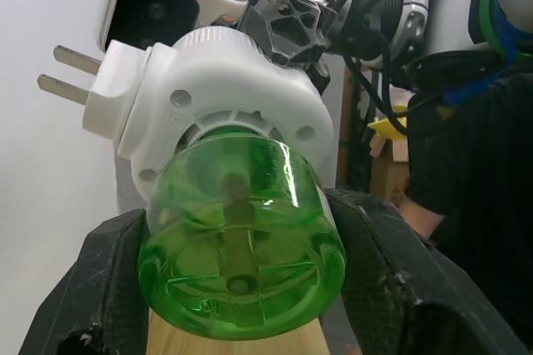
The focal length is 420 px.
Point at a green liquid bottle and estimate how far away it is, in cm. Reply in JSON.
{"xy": [241, 262], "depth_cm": 8.4}
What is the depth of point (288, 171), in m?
0.090
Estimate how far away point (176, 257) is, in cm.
8.3
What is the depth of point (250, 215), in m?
0.080
